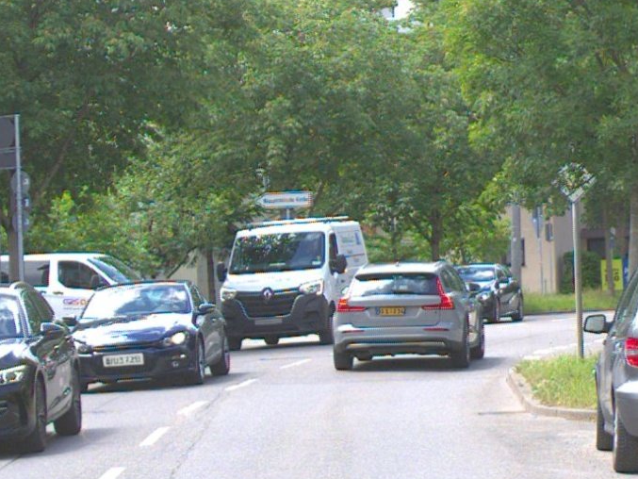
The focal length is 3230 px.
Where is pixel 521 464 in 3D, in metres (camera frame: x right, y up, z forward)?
(1.47, -1.62, 23.39)

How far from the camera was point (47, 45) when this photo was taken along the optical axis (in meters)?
56.5

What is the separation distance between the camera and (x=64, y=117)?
184 ft

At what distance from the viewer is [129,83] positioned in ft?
195

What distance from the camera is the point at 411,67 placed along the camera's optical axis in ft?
262

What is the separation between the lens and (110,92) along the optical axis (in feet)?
186

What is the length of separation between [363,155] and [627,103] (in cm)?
4356

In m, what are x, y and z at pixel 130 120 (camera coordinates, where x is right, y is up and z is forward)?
(-3.64, 2.29, 62.31)

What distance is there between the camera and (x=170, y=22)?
2229 inches

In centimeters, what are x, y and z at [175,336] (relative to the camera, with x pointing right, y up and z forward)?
(-186, -124, 4194)

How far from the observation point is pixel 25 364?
27.8 meters

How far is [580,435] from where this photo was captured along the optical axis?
27.2 m

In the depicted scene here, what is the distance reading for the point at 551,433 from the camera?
1086 inches
